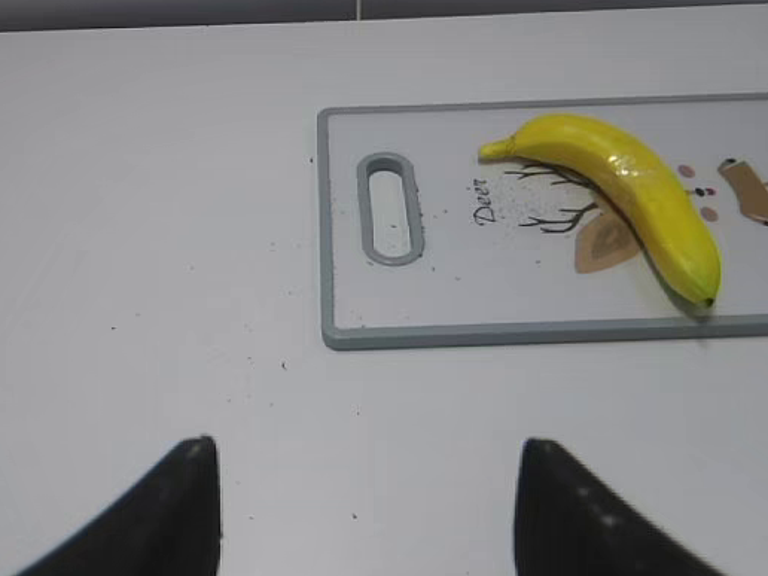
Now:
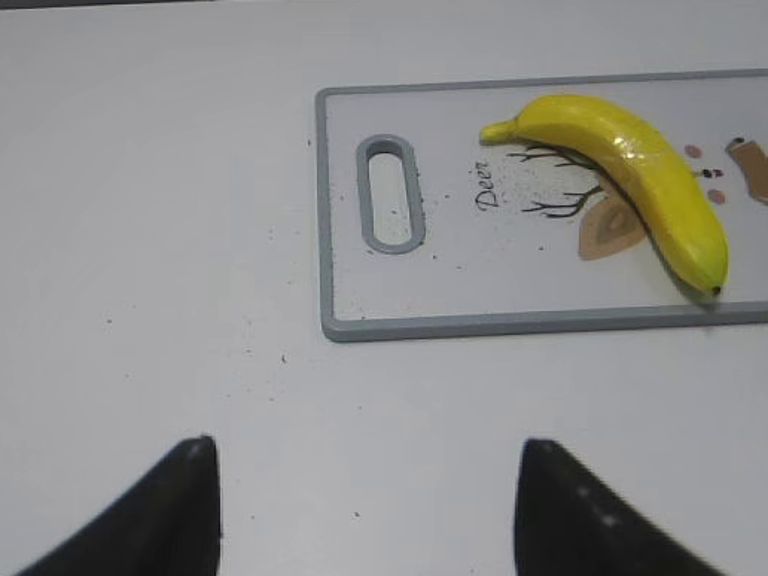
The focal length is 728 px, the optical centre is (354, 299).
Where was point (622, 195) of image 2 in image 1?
[617, 212]
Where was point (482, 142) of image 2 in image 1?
[481, 160]
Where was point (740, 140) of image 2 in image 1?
[732, 161]
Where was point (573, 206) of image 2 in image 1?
[569, 221]
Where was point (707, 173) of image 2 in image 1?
[700, 191]
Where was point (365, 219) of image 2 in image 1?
[365, 232]
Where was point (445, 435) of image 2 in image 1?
[444, 441]
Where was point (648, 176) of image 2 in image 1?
[642, 192]
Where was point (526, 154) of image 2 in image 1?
[523, 171]
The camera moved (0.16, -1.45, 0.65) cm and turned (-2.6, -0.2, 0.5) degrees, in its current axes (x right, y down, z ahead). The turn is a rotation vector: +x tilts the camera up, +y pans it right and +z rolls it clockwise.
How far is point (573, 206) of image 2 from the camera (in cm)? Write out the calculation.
In image 1: (569, 221)
Lens distortion: small
Without the rotation = (569, 221) rotated by (2.6, 0.2, -0.5) degrees = (572, 185)
Disparity in y = 185 - 206 = -21 px
Pixels from centre = 185 - 299 = -114 px
Depth = (focal length * move down - pixels from centre * move ahead) / disparity = (728 * (-1.45) - (-114) * 0.65) / (-21) = (-1055.6 - (-74.1)) / (-21) = -981.5 / (-21) = 46.7 cm
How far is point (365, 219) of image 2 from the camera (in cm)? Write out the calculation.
In image 1: (365, 232)
Lens distortion: small
Without the rotation = (365, 232) rotated by (2.6, 0.2, -0.5) degrees = (367, 198)
Disparity in y = 198 - 219 = -21 px
Pixels from centre = 198 - 299 = -101 px
Depth = (focal length * move down - pixels from centre * move ahead) / disparity = (728 * (-1.45) - (-101) * 0.65) / (-21) = (-1055.6 - (-65.65)) / (-21) = -989.95 / (-21) = 47.1 cm
